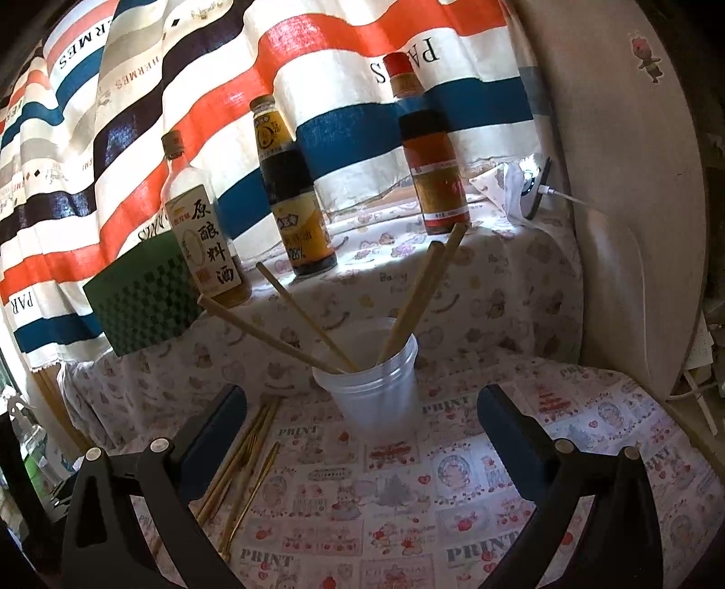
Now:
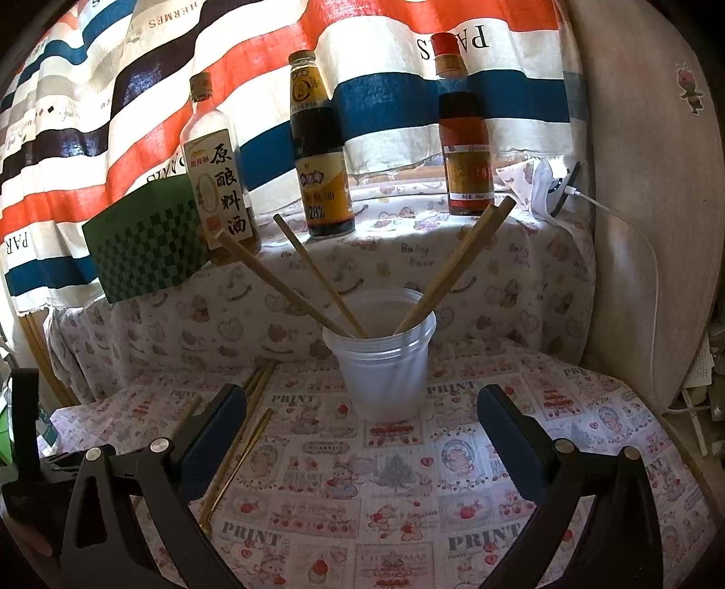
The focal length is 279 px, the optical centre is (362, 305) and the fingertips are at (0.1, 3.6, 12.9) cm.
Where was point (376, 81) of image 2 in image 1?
[332, 118]
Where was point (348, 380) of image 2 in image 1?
[343, 411]
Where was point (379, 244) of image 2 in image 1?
[358, 277]
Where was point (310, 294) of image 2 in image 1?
[300, 332]
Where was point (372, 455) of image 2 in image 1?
[373, 478]
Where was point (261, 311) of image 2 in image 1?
[259, 351]
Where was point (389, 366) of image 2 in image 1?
[375, 395]
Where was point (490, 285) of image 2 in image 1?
[474, 299]
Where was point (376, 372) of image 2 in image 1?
[365, 401]
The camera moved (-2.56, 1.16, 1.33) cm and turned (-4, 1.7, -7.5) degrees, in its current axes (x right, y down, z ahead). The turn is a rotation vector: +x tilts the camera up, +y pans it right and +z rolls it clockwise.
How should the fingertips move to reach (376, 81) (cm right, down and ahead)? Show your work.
Same point in image 1: (332, 118)
Lens distortion: too large to triangulate
Depth by eye: about 20.8 cm
Right of the camera: about 1.4 cm
Down from the camera: about -22.1 cm
Offset = (right, down, depth) - fingertips = (1.4, -22.1, 20.8) - (0.1, 3.6, 12.9) = (1.3, -25.7, 7.9) cm
Between the fingers? no
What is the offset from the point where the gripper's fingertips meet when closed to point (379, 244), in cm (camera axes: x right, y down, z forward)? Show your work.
Same point in image 1: (358, 277)
Lens distortion: small
With the camera's turn undone = (358, 277) rotated by (4, -1.7, 7.5) degrees = (355, 256)
Shift in x = 355 - 379 = -24 px
Pixels from centre = 355 - 362 = -7 px
Depth = (focal length * move right - pixels from centre * move ahead) / shift = (279 * (-2.56) - (-7) * 1.33) / (-24) = (-714.24 - (-9.31)) / (-24) = -704.93 / (-24) = 29.4 cm
Right of the camera: about 1.8 cm
Down from the camera: about -6.6 cm
Offset = (right, down, depth) - fingertips = (1.8, -6.6, 29.4) - (0.1, 3.6, 12.9) = (1.7, -10.2, 16.5) cm
Between the fingers? no
